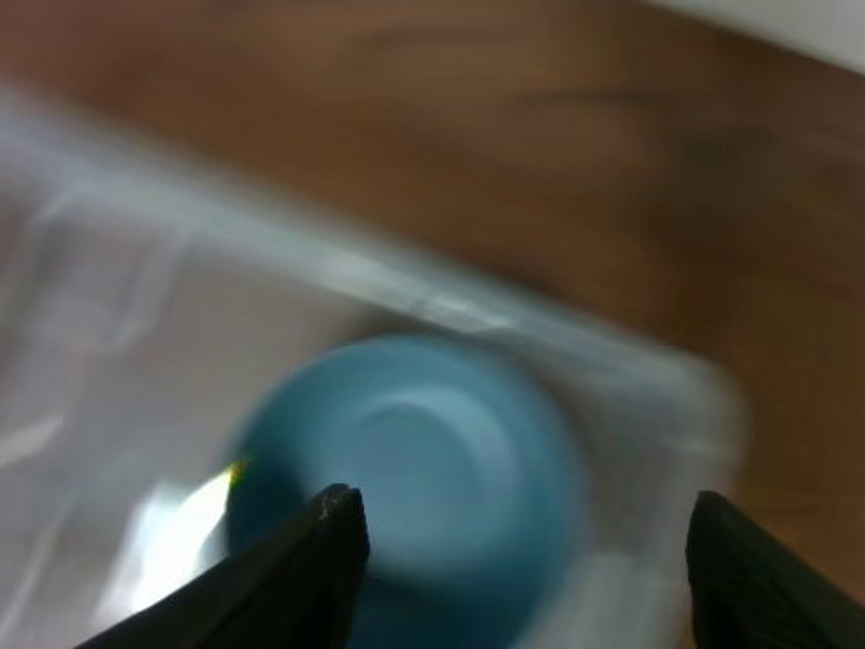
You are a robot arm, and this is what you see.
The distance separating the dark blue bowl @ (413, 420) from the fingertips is twenty-five centimetres.
